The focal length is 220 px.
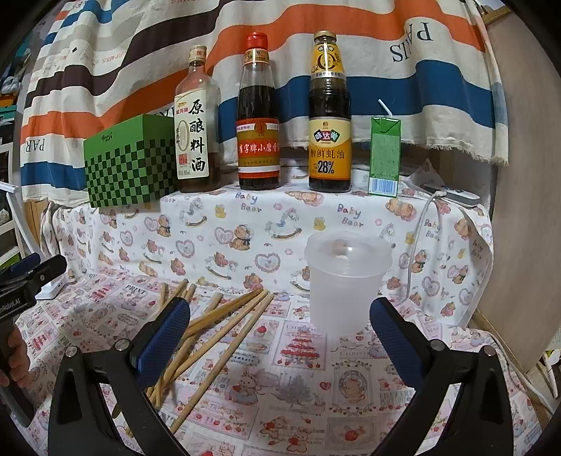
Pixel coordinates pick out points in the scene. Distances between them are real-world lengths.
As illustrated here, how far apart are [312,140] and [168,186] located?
23.1 centimetres

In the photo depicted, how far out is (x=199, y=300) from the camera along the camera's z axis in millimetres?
290

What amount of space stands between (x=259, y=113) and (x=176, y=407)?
35.0 cm

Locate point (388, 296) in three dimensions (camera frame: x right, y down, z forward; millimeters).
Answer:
(163, 91, 289)

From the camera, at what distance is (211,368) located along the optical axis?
0.18m

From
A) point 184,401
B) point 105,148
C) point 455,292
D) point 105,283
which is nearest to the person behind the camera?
point 184,401

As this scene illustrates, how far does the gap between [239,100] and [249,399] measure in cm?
36.0

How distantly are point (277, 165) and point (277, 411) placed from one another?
0.965 feet

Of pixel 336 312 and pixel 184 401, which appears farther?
pixel 336 312

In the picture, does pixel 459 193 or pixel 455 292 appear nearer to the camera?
pixel 459 193

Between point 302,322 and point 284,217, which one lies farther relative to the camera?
point 284,217

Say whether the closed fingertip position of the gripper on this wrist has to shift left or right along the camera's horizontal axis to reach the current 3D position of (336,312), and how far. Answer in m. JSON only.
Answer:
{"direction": "right", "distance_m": 0.057}

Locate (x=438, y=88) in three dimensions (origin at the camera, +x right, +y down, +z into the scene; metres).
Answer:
(0.187, -0.175, 0.157)

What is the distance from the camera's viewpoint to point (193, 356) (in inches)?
7.50

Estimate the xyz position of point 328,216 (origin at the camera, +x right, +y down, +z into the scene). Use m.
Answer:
(0.060, -0.024, 0.265)

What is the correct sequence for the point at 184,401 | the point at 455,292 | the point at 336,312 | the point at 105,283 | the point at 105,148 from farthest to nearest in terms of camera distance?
1. the point at 105,283
2. the point at 455,292
3. the point at 105,148
4. the point at 336,312
5. the point at 184,401

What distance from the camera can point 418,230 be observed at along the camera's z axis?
0.836 feet

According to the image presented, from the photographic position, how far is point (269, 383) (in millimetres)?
167

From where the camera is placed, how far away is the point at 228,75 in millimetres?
261

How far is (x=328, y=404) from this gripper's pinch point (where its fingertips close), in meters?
0.12

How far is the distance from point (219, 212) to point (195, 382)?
21.1 centimetres

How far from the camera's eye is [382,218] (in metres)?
0.26

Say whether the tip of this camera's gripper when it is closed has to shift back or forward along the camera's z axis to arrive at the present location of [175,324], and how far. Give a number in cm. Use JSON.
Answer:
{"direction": "back", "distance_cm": 4.7}

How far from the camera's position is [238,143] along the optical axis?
11.07 inches

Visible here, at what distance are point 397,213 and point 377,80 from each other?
0.21 m

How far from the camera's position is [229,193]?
0.28 metres

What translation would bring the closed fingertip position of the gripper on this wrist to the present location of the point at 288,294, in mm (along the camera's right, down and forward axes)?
(10, 49, 181)
